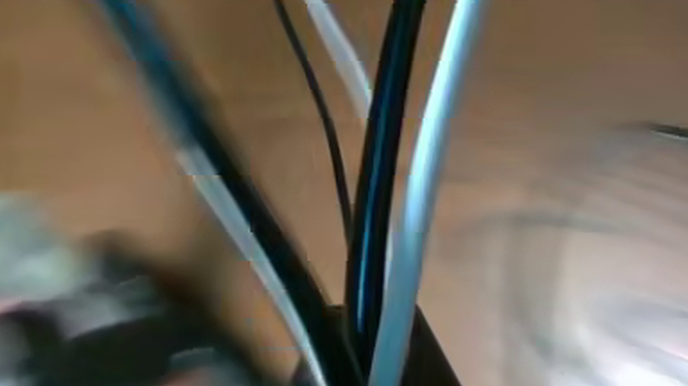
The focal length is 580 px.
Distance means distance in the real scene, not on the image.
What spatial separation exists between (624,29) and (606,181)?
0.07 metres

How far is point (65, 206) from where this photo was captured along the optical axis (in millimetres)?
709

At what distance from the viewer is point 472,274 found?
0.33 m

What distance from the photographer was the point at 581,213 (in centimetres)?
28.6

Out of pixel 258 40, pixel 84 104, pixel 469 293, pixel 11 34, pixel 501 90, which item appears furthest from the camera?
pixel 11 34

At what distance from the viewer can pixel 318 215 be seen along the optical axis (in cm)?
41.3

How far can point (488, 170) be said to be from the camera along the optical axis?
0.32 metres

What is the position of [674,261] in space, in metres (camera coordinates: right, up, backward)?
(0.149, -0.031, -0.260)

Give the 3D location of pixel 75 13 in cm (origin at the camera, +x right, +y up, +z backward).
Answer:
(-31.1, 20.9, -66.6)

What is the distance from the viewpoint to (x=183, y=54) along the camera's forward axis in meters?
0.52

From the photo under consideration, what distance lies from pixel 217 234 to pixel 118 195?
0.18m

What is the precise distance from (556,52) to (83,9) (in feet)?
1.84

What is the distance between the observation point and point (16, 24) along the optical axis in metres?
0.80

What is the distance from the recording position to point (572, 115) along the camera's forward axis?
0.29m

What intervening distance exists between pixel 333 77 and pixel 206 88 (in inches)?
5.96

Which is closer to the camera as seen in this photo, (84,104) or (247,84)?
(247,84)

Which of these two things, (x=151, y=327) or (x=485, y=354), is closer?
(x=485, y=354)
